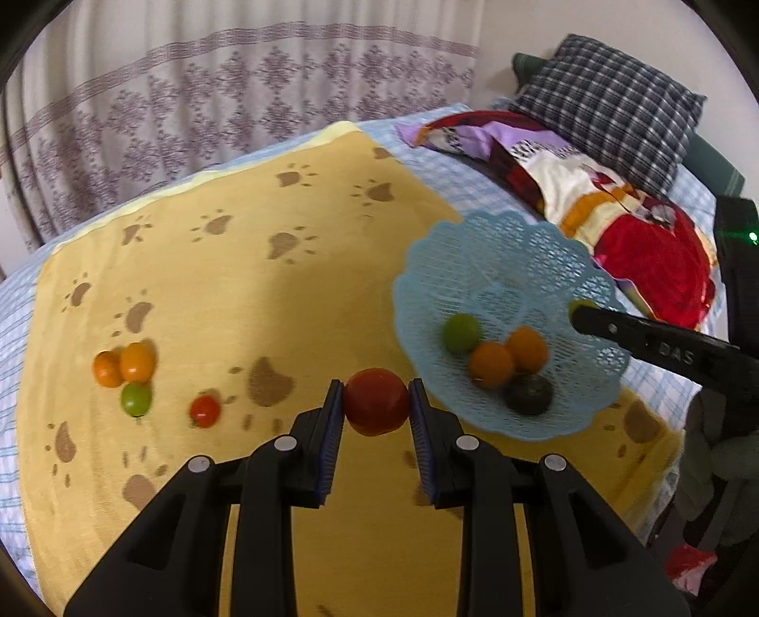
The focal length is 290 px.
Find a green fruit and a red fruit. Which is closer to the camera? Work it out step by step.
Green fruit: pixel (460, 333), depth: about 22.7 cm
Red fruit: pixel (375, 400), depth: about 11.0 cm
Comparison: 11.0 < 22.7
Closer to the camera: red fruit
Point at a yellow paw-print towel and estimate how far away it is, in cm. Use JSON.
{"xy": [236, 284], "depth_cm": 27.6}
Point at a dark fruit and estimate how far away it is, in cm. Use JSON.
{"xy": [527, 394], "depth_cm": 19.1}
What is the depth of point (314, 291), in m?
0.273
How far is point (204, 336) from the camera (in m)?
0.238
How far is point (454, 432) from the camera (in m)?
0.085
